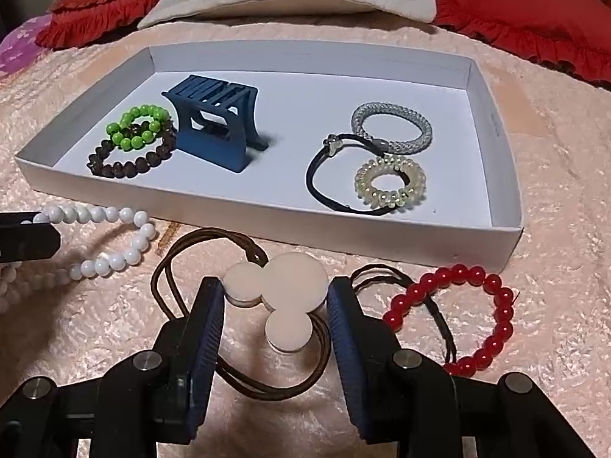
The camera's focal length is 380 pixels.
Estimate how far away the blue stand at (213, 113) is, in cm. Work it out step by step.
True size ~ 6.2 cm
Edges: (207, 78), (224, 168)
Size in the image = sqrt((224 - 207)**2 + (168 - 78)**2) = 92 px
Depth = focal length * true size / size in the image = 380 * 6.2 / 92 = 25.6 cm
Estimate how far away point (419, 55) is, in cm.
29.9
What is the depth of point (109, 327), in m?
0.167
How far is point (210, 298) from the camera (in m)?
0.108
